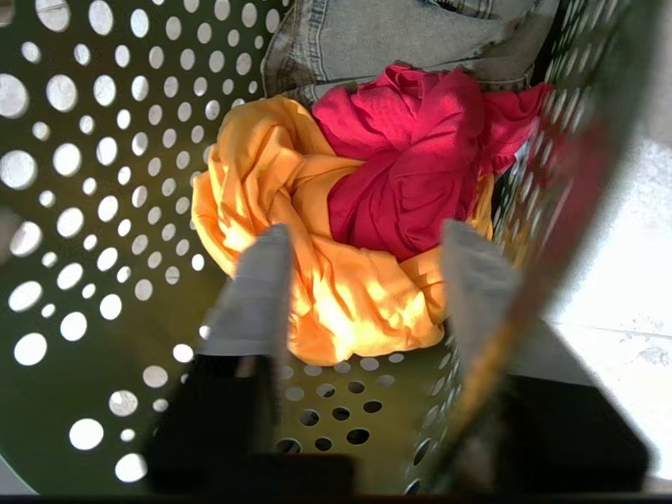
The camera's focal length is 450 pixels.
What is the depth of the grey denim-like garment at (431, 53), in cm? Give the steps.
Actual size ≈ 20.3 cm
Edges: (266, 53), (537, 53)
Size in the image = 537 − 266 = 271 px
Distance = focal length × actual size ÷ size in the image = 450 × 20.3 ÷ 271 = 33.7 cm
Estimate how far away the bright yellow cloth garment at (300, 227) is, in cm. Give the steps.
Actual size ≈ 20.4 cm
Edges: (218, 135), (409, 349)
Size in the image = √((409 − 218)² + (349 − 135)²) = 287 px
Distance = focal length × actual size ÷ size in the image = 450 × 20.4 ÷ 287 = 32.0 cm
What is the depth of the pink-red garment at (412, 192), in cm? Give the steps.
Actual size ≈ 12.9 cm
Edges: (401, 260), (433, 73)
Size in the image = √((433 − 401)² + (260 − 73)²) = 190 px
Distance = focal length × actual size ÷ size in the image = 450 × 12.9 ÷ 190 = 30.6 cm
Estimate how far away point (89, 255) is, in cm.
24.4
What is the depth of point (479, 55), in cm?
30.7
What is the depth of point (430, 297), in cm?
31.1
